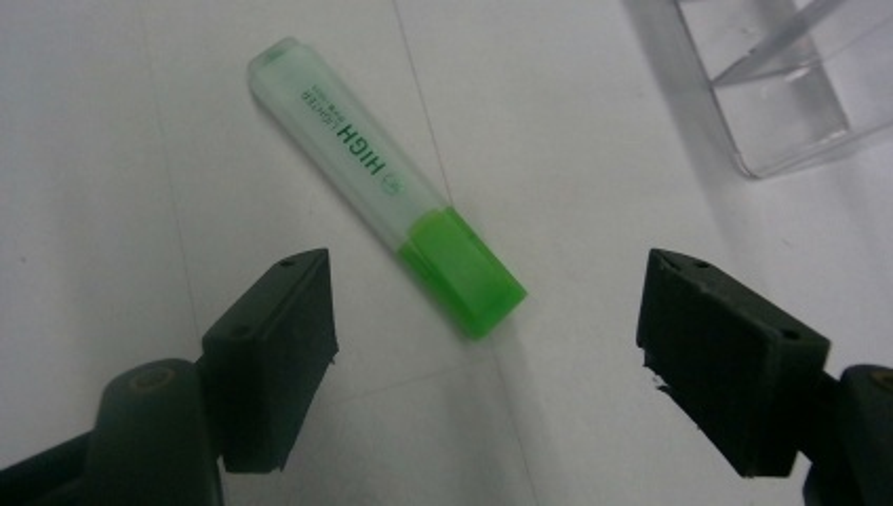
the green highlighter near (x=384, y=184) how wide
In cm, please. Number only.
2.4

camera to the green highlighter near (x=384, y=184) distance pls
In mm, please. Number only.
150

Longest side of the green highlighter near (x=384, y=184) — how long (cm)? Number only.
11.9

